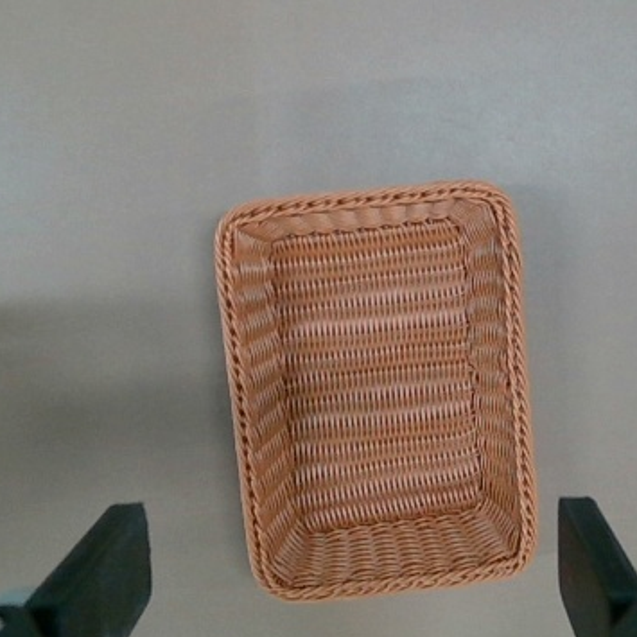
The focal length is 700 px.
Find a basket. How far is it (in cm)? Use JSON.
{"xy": [374, 314], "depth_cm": 62.4}
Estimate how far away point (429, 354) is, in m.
0.629
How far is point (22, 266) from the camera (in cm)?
61.4
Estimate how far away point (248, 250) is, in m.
0.587
